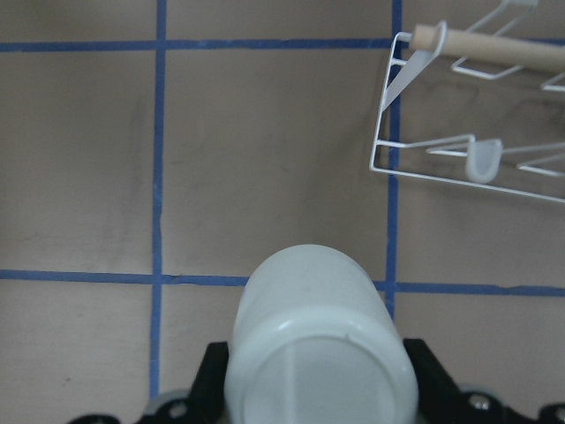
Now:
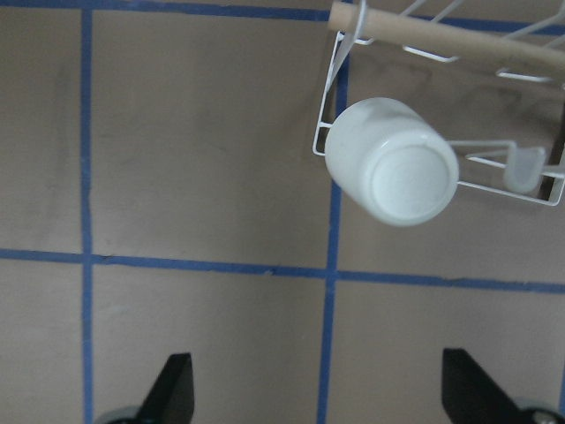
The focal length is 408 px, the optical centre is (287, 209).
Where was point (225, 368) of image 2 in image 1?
hidden
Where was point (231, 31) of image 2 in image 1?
[290, 63]
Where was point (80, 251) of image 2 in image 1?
[150, 272]
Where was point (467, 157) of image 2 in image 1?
[518, 167]
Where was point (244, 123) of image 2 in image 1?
[304, 145]
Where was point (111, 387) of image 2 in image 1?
hidden
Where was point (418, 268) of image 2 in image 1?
[476, 277]
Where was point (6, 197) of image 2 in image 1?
[82, 223]
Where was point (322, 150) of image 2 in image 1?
[380, 166]
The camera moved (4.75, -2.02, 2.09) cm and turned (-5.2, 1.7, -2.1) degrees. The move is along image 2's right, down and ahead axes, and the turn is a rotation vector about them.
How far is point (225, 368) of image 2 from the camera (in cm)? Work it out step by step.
Match in image 1: hidden, so can't triangulate
Depth ≈ 40.7 cm
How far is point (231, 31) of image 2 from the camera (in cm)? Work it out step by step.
Match in image 1: (290, 63)
Lens distortion: small
Corrected for the turn = (290, 63) rotated by (5.2, -1.7, 2.1) degrees = (284, 20)
Shift in x = 284 - 231 = 53 px
Pixels from centre = 284 - 287 = -3 px
Depth = (focal length × move right - pixels from centre × move ahead) / shift = (408 × 4.75 - (-3) × 2.09) / 53 = (1938 - (-6.27)) / 53 = 1944.27 / 53 = 36.7 cm
